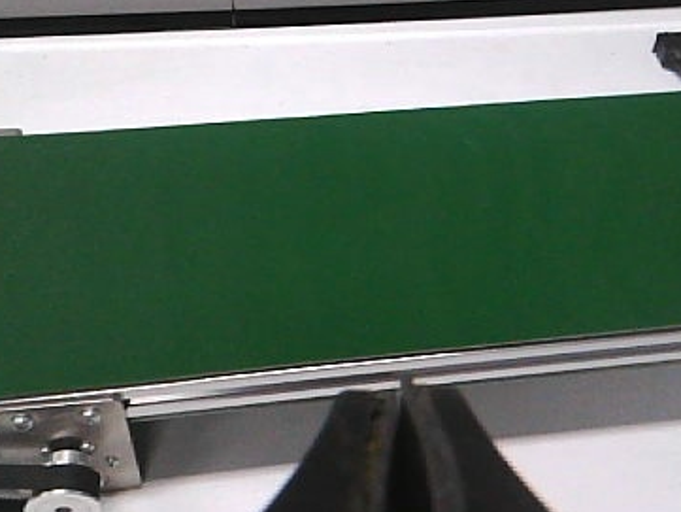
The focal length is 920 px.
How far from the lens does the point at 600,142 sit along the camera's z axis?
44.7cm

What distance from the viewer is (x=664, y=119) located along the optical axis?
0.457 metres

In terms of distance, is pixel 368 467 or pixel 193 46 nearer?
pixel 368 467

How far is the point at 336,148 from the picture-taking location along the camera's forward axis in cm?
44.5

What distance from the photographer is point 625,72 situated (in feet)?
1.963

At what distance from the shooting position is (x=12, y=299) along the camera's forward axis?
38.5 centimetres

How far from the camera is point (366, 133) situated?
1.483 feet

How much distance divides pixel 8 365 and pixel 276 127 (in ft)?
0.551

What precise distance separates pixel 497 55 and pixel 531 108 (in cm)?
15.7

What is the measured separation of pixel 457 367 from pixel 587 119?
161mm

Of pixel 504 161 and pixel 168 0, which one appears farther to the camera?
pixel 168 0

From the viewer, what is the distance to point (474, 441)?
10.2cm

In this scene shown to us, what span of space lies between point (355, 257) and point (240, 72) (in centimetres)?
24.1

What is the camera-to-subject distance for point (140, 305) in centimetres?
38.2

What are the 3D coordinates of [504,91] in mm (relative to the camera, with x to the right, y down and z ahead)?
(105, -105, 586)

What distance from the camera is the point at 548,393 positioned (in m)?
0.435

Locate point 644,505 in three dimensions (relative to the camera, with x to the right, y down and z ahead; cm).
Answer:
(13.1, 10.7, 39.5)

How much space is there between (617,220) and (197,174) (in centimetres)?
19.4

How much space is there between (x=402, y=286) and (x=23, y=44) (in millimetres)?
355

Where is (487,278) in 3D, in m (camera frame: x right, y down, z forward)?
(0.063, 0.010, 0.390)

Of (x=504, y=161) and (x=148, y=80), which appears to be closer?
(x=504, y=161)

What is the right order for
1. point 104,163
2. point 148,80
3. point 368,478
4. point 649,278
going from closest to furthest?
1. point 368,478
2. point 649,278
3. point 104,163
4. point 148,80

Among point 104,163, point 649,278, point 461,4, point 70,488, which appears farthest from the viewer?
point 461,4
